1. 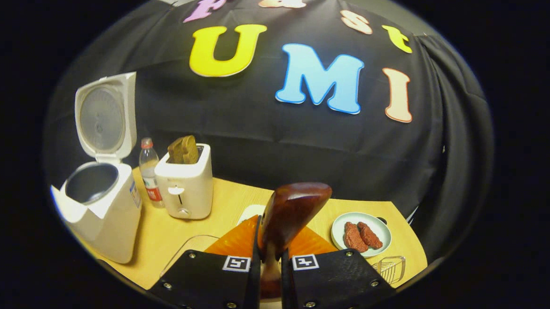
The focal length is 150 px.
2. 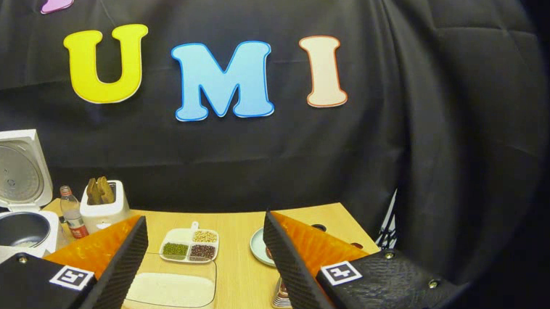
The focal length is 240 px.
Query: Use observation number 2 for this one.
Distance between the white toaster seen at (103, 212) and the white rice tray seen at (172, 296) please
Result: 0.279 m
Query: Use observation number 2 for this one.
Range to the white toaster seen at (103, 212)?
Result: 0.431 m
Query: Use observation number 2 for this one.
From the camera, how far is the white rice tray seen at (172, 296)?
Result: 0.393 m
